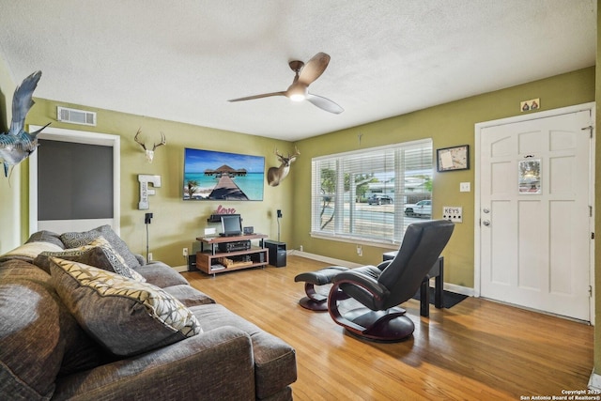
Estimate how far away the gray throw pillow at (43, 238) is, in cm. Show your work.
Edge pixels: (26, 241), (64, 246)
True size: about 32.3 cm
Size in the image = sqrt((64 - 26)^2 + (246 - 241)^2) = 38 px
Focal length: about 280 px
Distance = focal length * true size / size in the image = 280 * 32.3 / 38 = 238.0 cm
